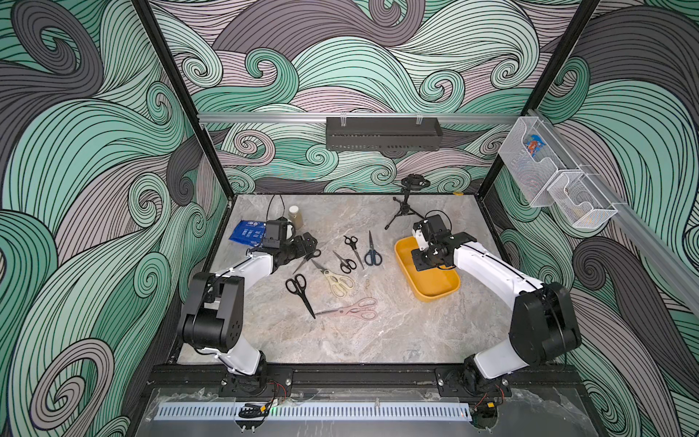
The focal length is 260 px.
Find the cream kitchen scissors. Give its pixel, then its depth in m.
(338, 284), 0.938 m
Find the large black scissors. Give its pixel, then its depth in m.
(297, 286), 0.940 m
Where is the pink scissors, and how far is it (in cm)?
(360, 309), 88.5 cm
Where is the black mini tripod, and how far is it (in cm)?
(413, 181), 88.6 cm
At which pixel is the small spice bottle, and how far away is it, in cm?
(296, 217), 104.8 cm
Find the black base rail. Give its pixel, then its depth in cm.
(196, 378), 76.0 cm
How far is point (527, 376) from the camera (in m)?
0.774
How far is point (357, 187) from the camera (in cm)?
126.8
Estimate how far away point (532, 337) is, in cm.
44.0
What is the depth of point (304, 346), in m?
0.814
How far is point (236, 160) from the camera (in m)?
1.157
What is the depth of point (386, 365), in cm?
78.4
